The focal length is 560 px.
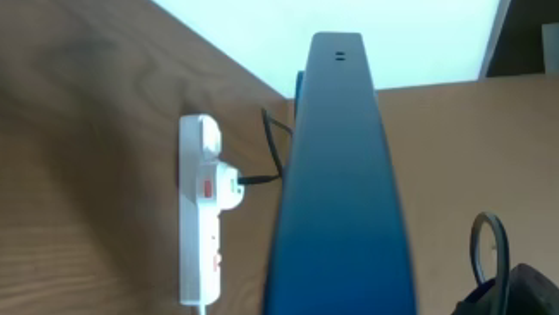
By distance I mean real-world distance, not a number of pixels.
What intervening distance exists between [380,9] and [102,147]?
13.27 inches

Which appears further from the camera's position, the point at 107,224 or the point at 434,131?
the point at 434,131

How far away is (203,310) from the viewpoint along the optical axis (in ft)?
2.08

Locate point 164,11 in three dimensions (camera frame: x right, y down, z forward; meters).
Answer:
(-0.122, -0.157, 0.604)

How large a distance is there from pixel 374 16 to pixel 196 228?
31.3 cm

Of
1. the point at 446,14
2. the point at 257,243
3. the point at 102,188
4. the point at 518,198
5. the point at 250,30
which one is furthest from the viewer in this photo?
the point at 518,198

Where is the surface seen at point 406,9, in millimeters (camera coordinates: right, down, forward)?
(145, -167, 621)

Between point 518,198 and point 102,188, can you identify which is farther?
point 518,198

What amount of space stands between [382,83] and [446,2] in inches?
15.20

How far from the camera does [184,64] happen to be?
65.1 centimetres

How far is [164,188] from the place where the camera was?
1.908 ft

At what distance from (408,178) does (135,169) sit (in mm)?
582

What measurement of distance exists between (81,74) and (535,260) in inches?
30.49

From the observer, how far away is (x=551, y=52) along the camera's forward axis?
94.5 cm

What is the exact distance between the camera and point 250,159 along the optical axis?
2.832 feet

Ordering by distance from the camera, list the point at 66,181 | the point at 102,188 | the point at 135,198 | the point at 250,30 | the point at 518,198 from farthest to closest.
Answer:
the point at 518,198 → the point at 250,30 → the point at 135,198 → the point at 102,188 → the point at 66,181

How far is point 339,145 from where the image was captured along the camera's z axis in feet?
0.28

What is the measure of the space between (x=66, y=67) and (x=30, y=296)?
0.17 metres

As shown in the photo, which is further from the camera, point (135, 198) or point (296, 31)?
point (296, 31)

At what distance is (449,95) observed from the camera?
3.213 ft

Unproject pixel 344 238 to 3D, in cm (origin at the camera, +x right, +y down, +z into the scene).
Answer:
(0.8, 1.0, 6.7)

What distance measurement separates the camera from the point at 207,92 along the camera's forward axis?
70.9 centimetres

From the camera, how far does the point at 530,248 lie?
0.91 m
